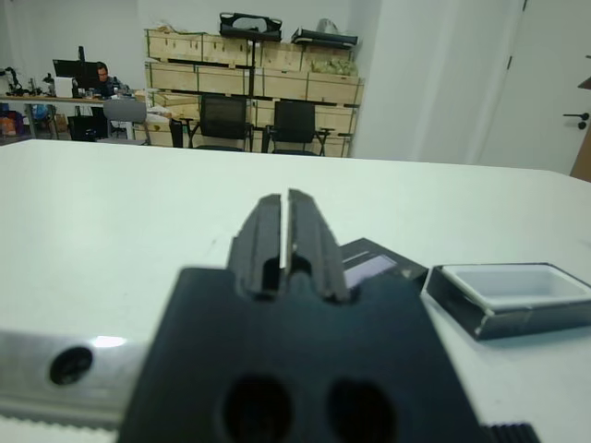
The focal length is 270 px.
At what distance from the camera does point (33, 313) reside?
14.9cm

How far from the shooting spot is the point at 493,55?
8.759 ft

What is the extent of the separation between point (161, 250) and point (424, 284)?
204 mm

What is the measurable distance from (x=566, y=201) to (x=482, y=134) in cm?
307.8

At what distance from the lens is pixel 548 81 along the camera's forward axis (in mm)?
2342

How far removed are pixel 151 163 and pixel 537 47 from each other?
3573 millimetres

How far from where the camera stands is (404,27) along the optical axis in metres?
2.592

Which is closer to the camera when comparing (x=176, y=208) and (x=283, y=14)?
(x=176, y=208)

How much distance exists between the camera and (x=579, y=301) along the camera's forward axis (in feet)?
0.536

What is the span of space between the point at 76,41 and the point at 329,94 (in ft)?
9.499

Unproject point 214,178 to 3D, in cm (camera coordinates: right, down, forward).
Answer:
(-10.4, -7.2, 43.8)

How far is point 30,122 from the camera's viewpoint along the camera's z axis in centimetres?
294.8

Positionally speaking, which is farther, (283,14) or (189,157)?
(283,14)

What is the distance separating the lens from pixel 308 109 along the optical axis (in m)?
2.654

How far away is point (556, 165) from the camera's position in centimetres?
229.6

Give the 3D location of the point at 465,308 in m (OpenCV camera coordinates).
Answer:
(0.112, 0.052, 0.163)

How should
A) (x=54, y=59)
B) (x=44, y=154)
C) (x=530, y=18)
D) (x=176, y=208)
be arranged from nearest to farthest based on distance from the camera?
(x=176, y=208) → (x=44, y=154) → (x=530, y=18) → (x=54, y=59)

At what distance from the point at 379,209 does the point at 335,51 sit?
127.28 inches

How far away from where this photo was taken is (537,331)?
0.164 metres

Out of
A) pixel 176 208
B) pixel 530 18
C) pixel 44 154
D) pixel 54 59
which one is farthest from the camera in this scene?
pixel 54 59

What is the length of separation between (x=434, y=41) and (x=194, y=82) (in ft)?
8.086

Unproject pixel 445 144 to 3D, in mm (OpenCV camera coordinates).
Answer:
(1807, -855, 2959)

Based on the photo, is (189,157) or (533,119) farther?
(533,119)
